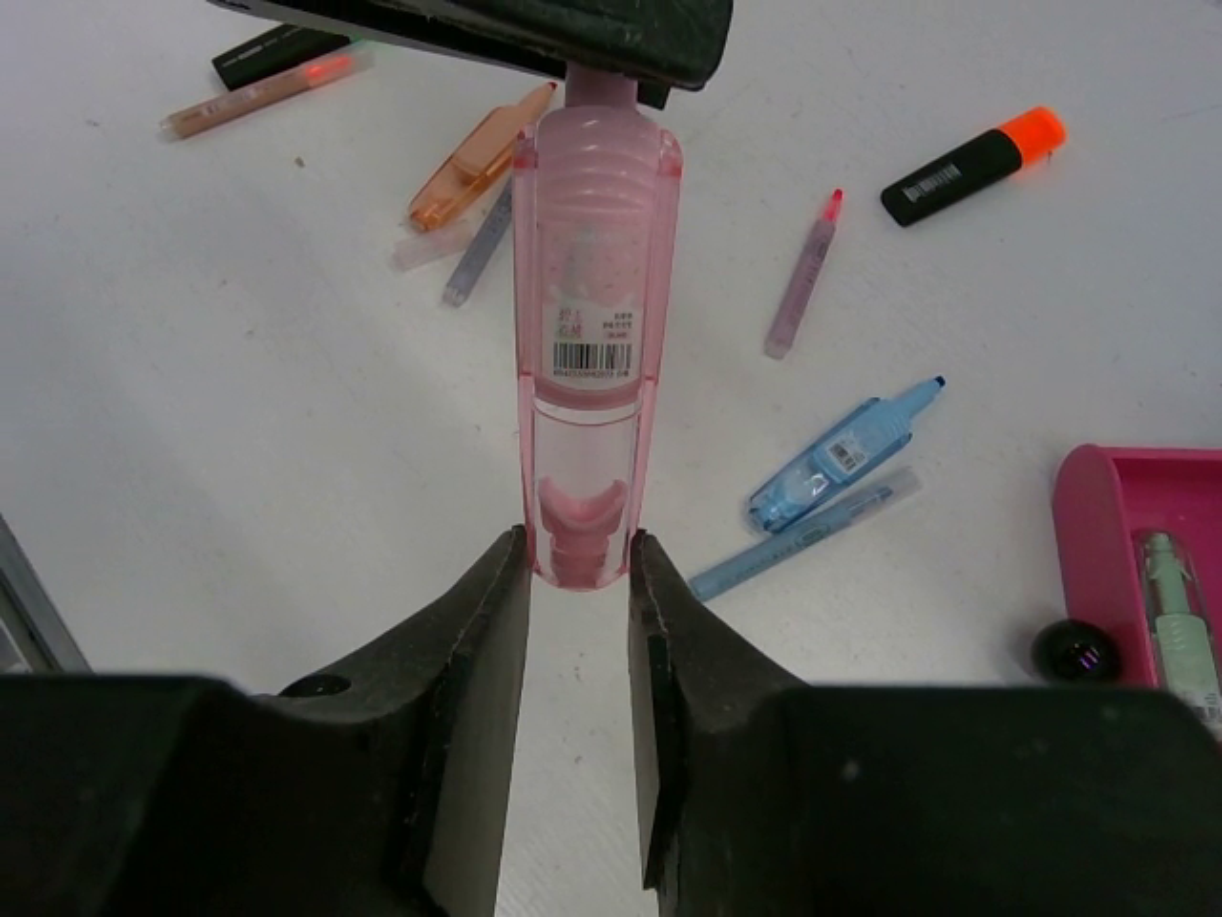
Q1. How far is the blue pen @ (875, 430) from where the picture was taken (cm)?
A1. 33.7 cm

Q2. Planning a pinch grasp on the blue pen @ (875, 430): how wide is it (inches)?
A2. 1.0 in

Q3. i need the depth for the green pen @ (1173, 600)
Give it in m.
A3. 0.302 m

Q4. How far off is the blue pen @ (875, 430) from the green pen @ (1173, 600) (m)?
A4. 0.136 m

